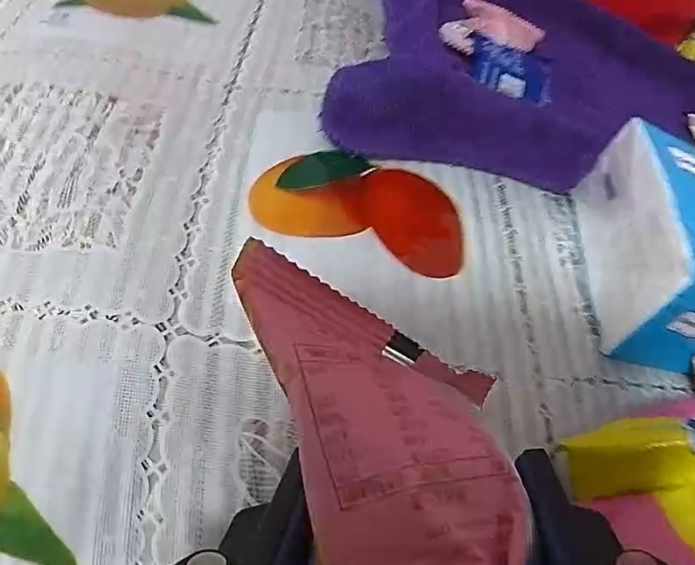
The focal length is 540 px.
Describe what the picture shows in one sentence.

A gripper holds a pink packet with printed text over a white lacy tablecloth decorated with fruit pictures, with a purple cloth, a blue and white box and a yellow and pink item nearby.

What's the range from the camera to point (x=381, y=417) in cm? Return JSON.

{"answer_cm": 8.8}

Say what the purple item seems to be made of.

Soft, fuzzy fabric

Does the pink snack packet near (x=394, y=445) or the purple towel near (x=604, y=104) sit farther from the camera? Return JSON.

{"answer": "purple towel"}

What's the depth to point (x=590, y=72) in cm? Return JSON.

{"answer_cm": 33.2}

